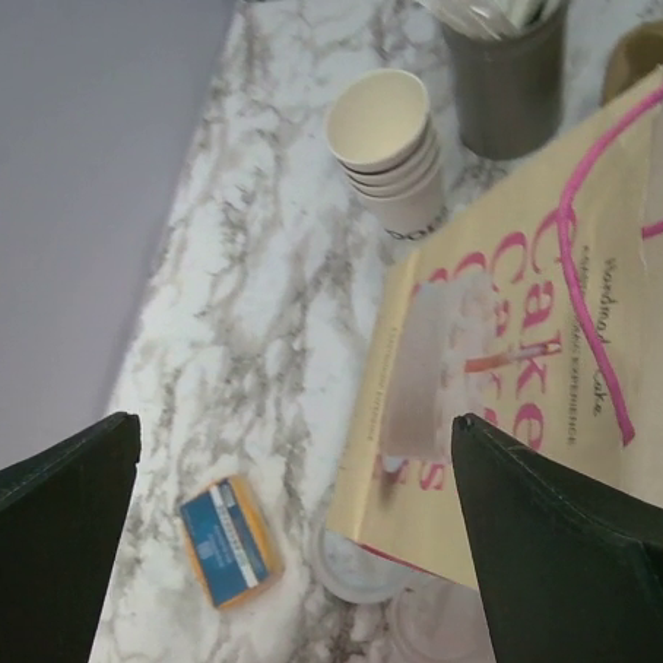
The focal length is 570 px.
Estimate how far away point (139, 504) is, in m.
0.609
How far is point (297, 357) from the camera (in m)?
0.597
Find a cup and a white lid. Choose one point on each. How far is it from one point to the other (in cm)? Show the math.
Cup: pixel (507, 79), depth ≈ 48.8 cm
White lid: pixel (354, 576), depth ≈ 49.2 cm
Difference in the image plane ≈ 44.7 cm
Depth difference = 49.2 - 48.8 = 0.4 cm
Distance = sqrt(difference in the image plane^2 + depth difference^2) = sqrt(44.7^2 + 0.4^2) = 44.7 cm
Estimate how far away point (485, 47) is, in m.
0.455
